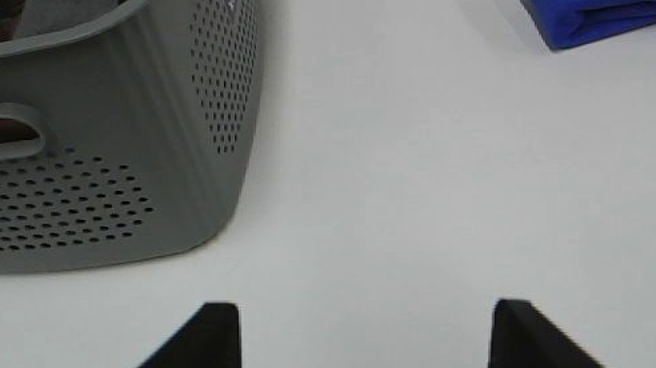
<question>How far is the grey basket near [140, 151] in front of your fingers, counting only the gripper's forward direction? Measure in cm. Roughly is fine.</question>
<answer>25 centimeters</answer>
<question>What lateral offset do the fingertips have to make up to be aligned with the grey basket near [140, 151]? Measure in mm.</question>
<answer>120 millimeters to the left</answer>
